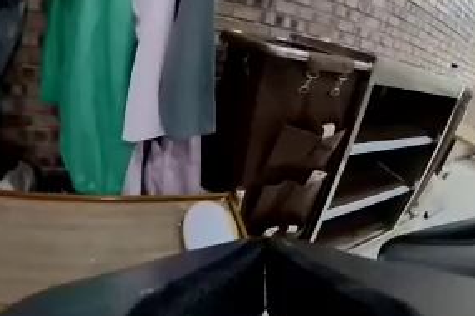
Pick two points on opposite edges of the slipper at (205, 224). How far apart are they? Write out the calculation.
Actual span ≈ 10.4 cm
Edges: (184, 229), (231, 219)
Span in the image = √((231 − 184)² + (229 − 219)²) = 48 px
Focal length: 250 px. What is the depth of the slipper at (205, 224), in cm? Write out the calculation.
Distance = focal length × actual span ÷ span in the image = 250 × 10.4 ÷ 48 = 54.2 cm
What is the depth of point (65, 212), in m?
0.449
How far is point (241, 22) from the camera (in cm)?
93.5
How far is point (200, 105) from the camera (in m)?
0.516
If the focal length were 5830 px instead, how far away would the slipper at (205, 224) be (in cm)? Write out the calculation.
Distance = focal length × actual span ÷ span in the image = 5830 × 10.4 ÷ 48 = 1263.2 cm
